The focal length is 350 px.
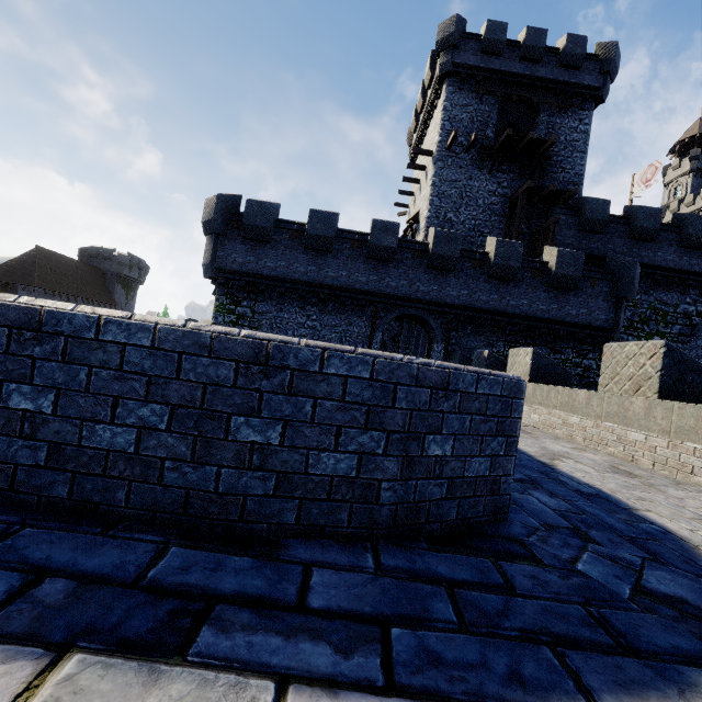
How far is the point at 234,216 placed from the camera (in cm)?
1700

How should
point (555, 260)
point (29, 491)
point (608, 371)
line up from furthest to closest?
point (555, 260) > point (608, 371) > point (29, 491)

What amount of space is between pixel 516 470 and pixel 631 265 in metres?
18.3

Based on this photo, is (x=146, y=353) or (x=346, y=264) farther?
(x=346, y=264)

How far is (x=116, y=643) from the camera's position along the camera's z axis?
1080 millimetres

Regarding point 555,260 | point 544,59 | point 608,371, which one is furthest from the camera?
point 544,59

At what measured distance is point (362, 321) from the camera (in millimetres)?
17531

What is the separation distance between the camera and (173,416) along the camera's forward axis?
174 cm

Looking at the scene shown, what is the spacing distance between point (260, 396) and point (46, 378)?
105 cm

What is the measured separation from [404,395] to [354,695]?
1219 mm

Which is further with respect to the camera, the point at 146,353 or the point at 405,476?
the point at 405,476

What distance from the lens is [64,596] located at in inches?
48.1

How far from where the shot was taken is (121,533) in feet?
5.24

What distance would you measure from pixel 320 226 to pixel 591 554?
16349mm

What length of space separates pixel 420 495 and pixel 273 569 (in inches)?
35.5

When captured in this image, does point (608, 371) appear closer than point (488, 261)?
Yes

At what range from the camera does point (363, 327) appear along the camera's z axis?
17516 mm

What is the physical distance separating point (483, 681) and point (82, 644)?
48.2 inches

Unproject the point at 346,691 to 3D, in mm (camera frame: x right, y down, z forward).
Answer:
(-14, 994, 1024)

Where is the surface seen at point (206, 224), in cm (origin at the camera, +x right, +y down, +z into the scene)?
(-699, -614, 1702)

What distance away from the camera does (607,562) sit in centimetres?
205

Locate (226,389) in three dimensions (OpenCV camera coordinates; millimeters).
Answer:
(-621, 194, 1751)

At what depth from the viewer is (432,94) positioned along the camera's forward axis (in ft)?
80.2
